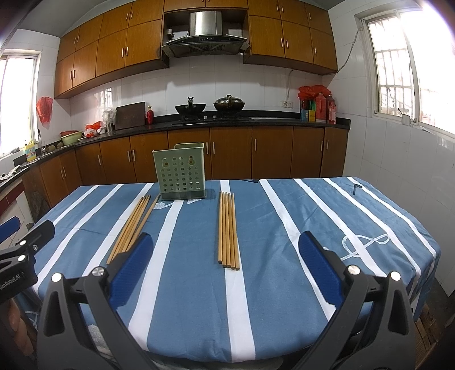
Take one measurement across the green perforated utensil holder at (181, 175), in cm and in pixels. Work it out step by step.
Physical size ≈ 12.6 cm
Opposite edges: (156, 172), (204, 170)
Size in pixels = √((204 - 156)² + (172 - 170)²) = 48 px
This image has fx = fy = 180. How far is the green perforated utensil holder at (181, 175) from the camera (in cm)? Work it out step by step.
Distance = focal length · physical size / size in pixels = 180 · 12.6 / 48 = 47.2 cm
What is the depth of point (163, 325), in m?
0.157
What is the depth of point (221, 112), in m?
1.639
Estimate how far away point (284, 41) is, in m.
1.292
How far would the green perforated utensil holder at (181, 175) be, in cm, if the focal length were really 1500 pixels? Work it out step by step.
Distance = focal length · physical size / size in pixels = 1500 · 12.6 / 48 = 393.8 cm
